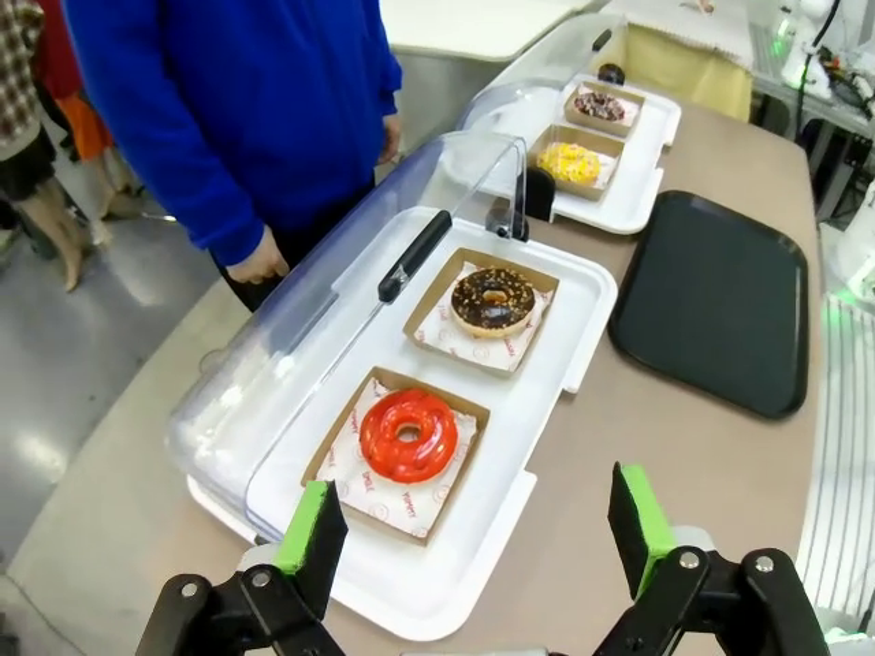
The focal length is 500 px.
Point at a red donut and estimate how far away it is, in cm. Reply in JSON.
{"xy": [402, 461], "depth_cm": 43.1}
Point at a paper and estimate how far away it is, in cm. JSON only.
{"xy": [412, 509], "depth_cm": 43.7}
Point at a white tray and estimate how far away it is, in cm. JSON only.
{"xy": [417, 591], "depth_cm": 39.0}
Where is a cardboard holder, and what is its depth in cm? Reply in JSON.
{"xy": [397, 381], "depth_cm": 49.3}
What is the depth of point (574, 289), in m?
0.578
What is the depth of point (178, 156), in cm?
53.6
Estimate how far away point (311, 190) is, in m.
0.739
